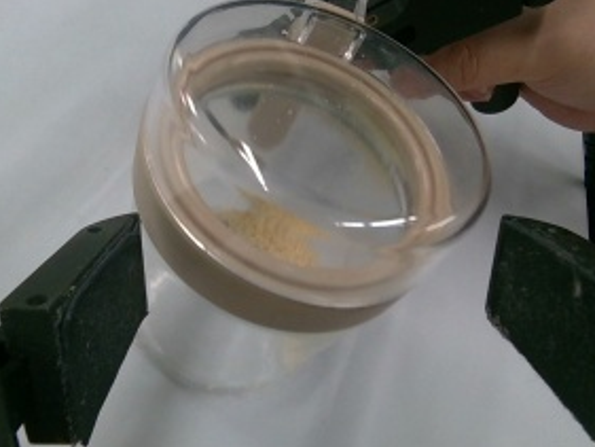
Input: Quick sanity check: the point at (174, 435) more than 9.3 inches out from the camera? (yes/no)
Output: No
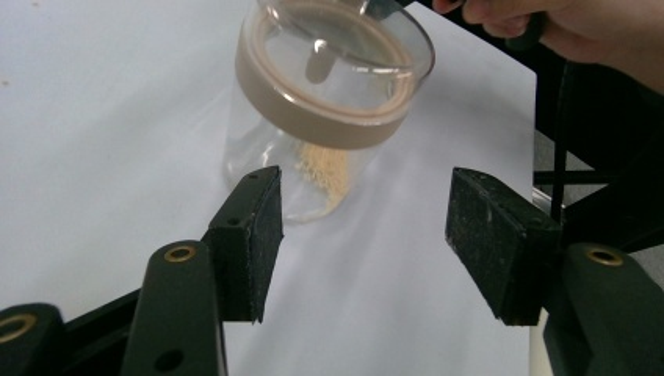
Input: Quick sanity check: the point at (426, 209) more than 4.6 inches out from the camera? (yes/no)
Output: Yes
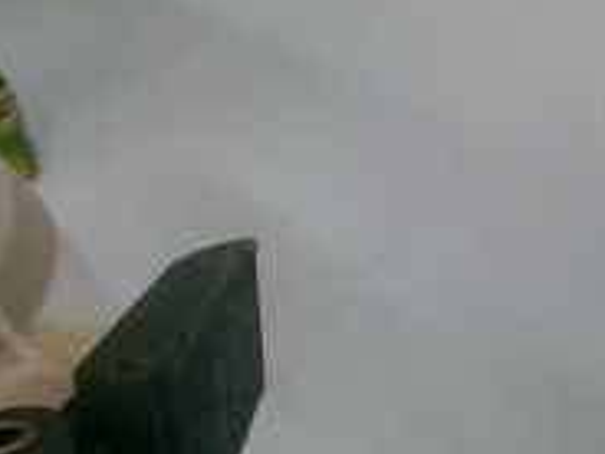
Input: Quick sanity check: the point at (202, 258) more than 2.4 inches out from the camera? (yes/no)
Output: Yes
